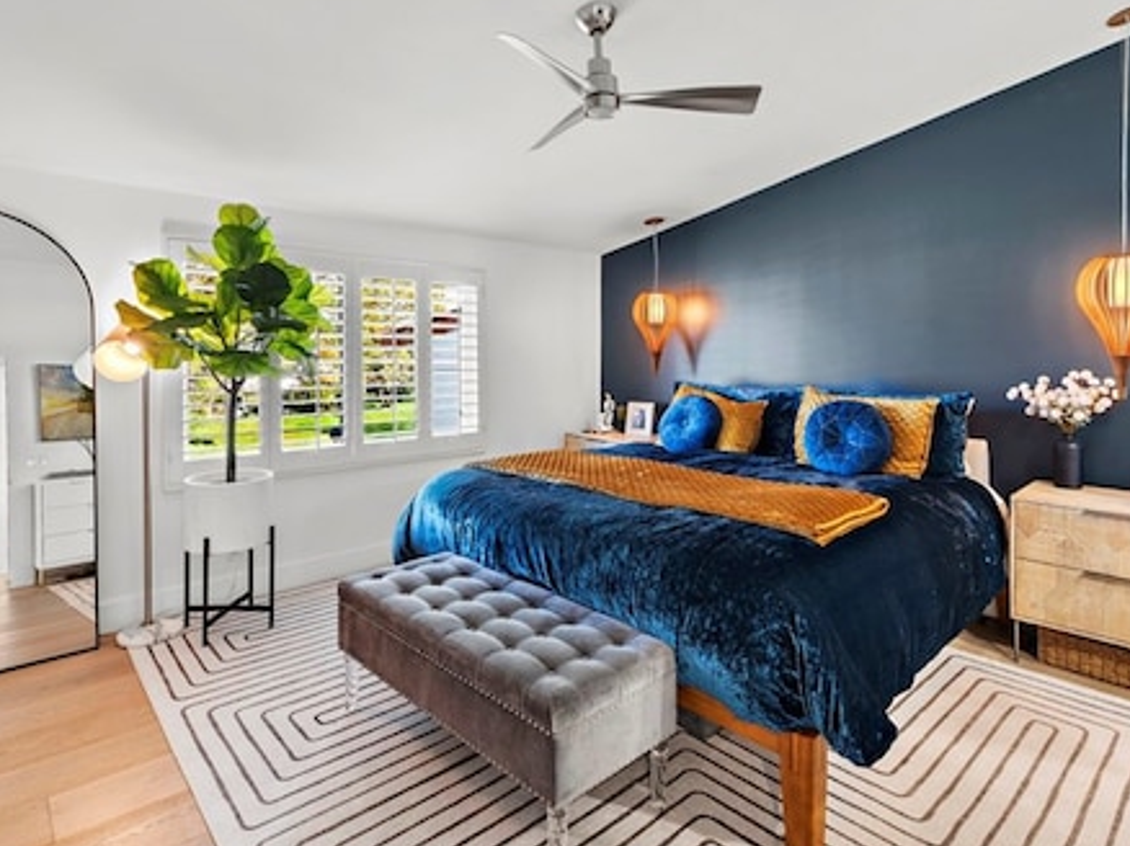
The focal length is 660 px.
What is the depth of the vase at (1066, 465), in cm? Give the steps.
Opposite edges: (1067, 434), (1069, 488)
Actual span ~ 25.4 cm
Apparent span = sqrt((1069 - 1067)**2 + (488 - 434)**2) = 54 px
Distance from the camera = focal length * actual span / apparent span = 660 * 25.4 / 54 = 310.4 cm
